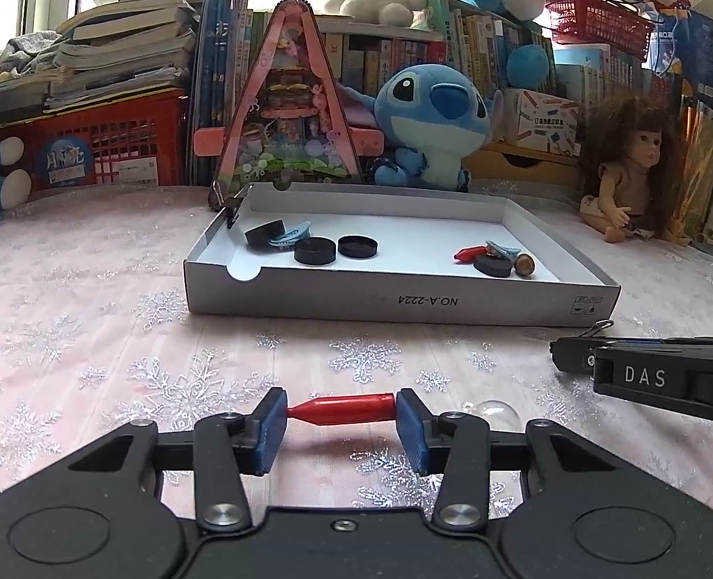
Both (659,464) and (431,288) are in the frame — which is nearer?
(659,464)

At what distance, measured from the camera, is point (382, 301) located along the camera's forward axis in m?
0.243

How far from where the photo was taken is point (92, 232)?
352mm

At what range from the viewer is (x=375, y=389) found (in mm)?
199

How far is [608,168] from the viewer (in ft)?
1.694

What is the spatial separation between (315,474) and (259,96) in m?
0.404

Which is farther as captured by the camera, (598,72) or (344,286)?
(598,72)

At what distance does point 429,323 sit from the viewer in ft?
0.833

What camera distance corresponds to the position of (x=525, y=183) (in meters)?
0.585

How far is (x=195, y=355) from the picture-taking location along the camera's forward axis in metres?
0.207

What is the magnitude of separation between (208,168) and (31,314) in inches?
14.01

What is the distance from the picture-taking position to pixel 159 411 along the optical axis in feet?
0.551

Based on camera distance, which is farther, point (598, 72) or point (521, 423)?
point (598, 72)

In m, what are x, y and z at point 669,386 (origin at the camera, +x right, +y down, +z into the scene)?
(0.115, 0.034, 0.111)

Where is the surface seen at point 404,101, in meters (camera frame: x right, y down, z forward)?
(0.057, -0.222, 0.437)

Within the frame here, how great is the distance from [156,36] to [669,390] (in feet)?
1.962

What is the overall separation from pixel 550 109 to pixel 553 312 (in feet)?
1.535

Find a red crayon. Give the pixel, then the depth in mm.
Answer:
[343, 411], 154 mm
